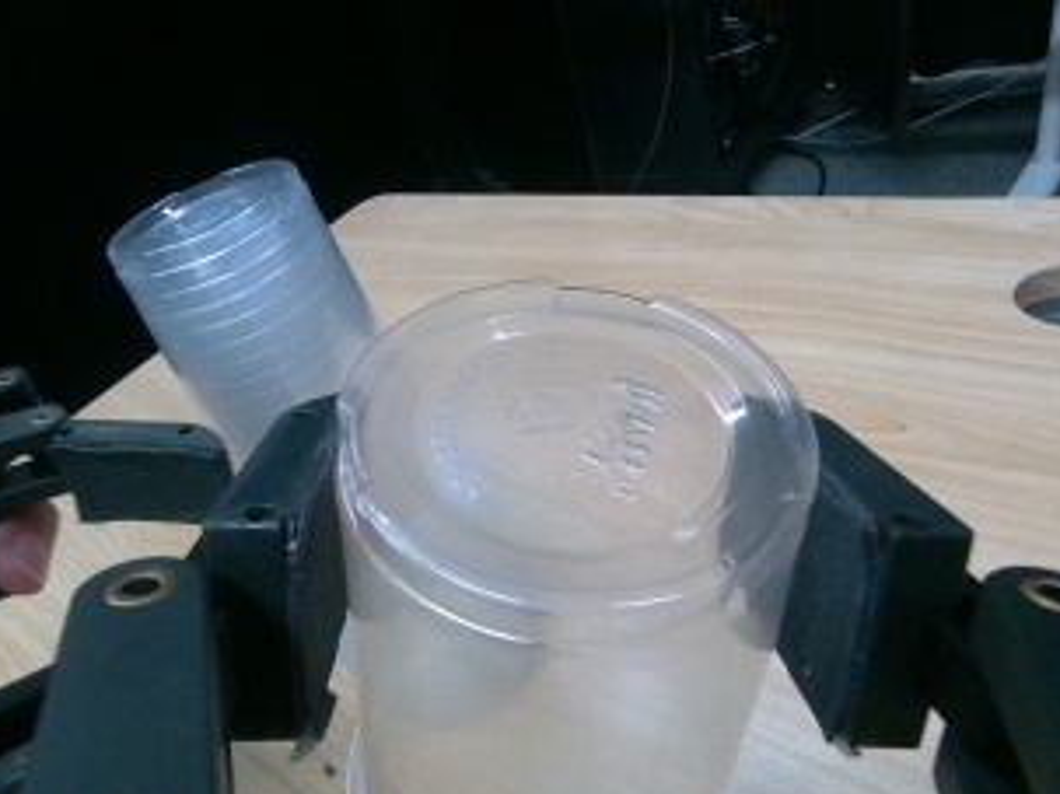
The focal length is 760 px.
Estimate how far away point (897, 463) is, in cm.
28.8
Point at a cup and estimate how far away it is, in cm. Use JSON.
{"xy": [578, 445], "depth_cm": 8.2}
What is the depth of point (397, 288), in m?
0.545
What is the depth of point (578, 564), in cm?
7.1
